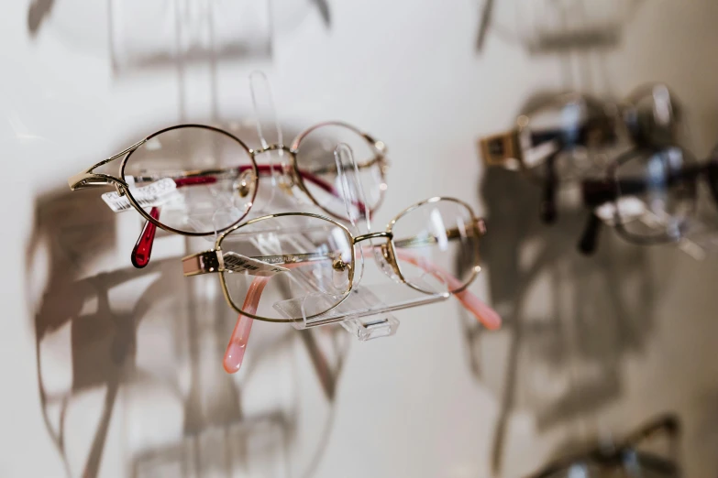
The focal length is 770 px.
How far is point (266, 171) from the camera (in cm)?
33.1
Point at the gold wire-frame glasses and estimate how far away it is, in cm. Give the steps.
Location: (241, 184)
Endpoints: (73, 190), (387, 162)
Size in pixels = √((387 − 73)² + (190 − 162)²) = 315 px
Real size ≈ 13.0 cm
Distance from the camera = focal length × real size / size in pixels = 770 × 13.0 / 315 = 31.8 cm
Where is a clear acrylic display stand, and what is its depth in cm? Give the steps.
Location: (347, 182)
Endpoints: (250, 76), (384, 336)
Size in pixels = √((384 − 250)² + (336 − 76)²) = 292 px
Real size ≈ 12.1 cm
Distance from the camera = focal length × real size / size in pixels = 770 × 12.1 / 292 = 31.9 cm
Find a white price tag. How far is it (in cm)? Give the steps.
Location: (144, 196)
Endpoints: (106, 203), (176, 189)
Size in pixels = √((176 − 106)² + (203 − 189)²) = 71 px
Real size ≈ 2.8 cm
Distance from the camera = focal length × real size / size in pixels = 770 × 2.8 / 71 = 30.4 cm
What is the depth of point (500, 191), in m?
0.412
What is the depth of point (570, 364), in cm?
43.4
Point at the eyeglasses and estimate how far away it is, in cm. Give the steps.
Location: (334, 261)
Endpoints: (185, 275), (477, 247)
Size in pixels = √((477 − 185)² + (275 − 247)²) = 293 px
Real size ≈ 11.8 cm
Distance from the camera = focal length × real size / size in pixels = 770 × 11.8 / 293 = 31.0 cm
